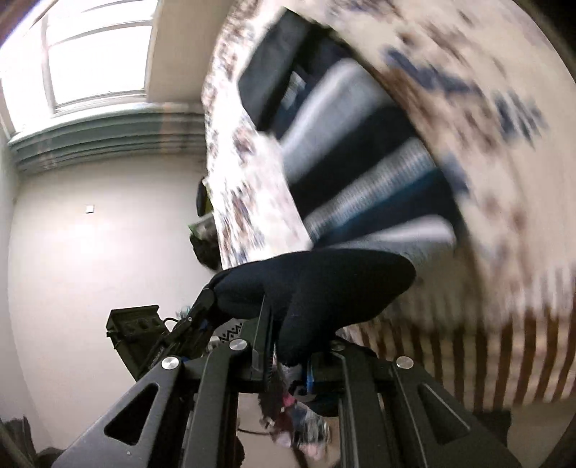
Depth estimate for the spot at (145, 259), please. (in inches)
approximately 66.3 in
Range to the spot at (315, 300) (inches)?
approximately 3.8 in
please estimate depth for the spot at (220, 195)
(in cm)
approximately 93.1 cm
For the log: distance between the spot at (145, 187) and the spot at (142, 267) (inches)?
approximately 32.8 in
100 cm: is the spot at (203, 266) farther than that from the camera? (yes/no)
yes
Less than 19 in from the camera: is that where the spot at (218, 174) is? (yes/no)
no
